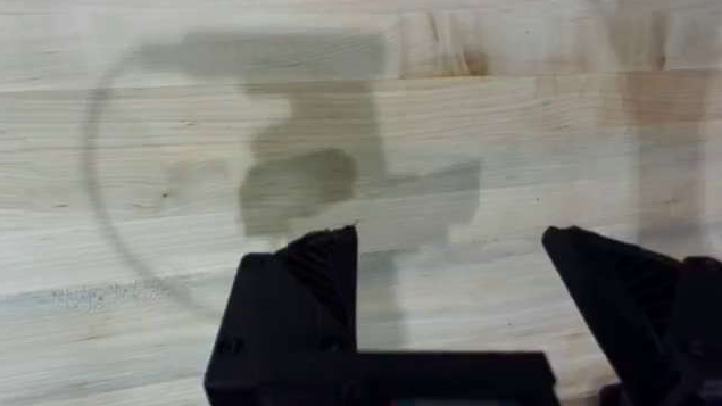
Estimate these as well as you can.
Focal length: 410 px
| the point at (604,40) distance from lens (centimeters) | 34.1 |
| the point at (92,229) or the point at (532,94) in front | point at (92,229) |
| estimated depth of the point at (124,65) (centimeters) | 27.4 |
